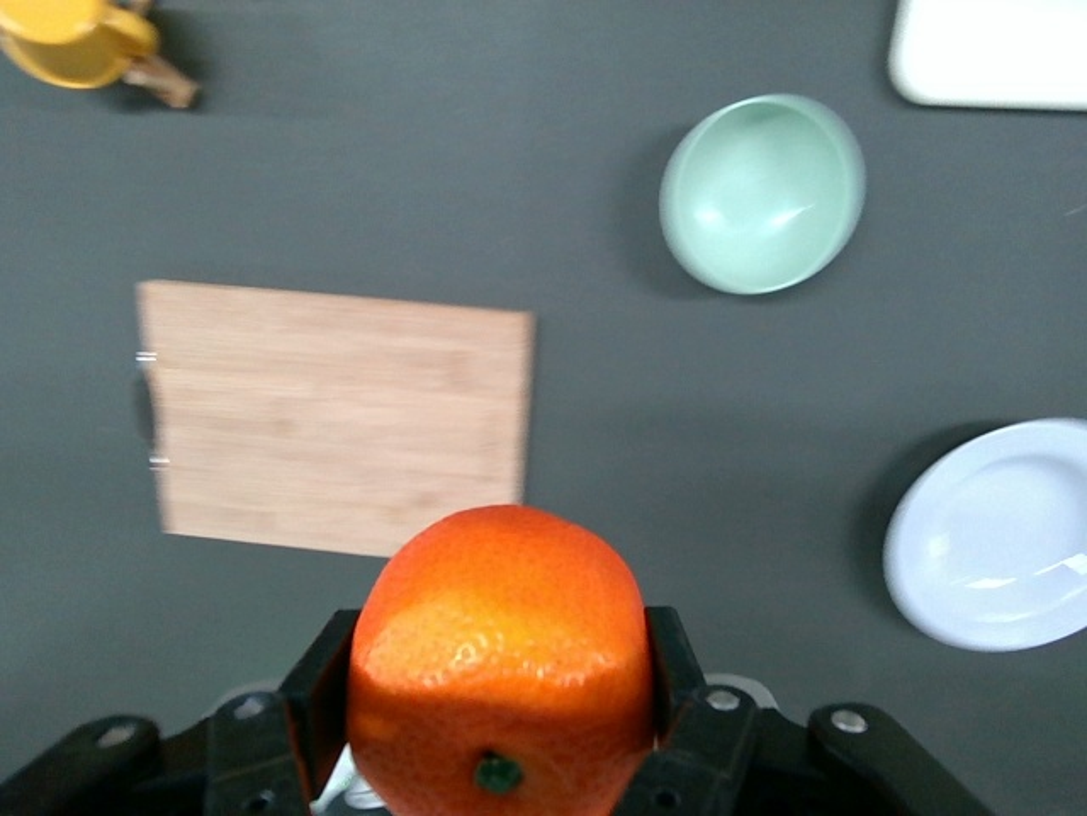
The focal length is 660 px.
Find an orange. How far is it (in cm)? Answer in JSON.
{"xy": [500, 680], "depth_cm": 11.9}
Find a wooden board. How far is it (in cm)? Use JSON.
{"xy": [333, 424], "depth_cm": 57.9}
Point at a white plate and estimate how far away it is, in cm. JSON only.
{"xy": [987, 534], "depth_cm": 58.7}
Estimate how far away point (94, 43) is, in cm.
43.5
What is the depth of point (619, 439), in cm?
58.5
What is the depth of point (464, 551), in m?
0.138
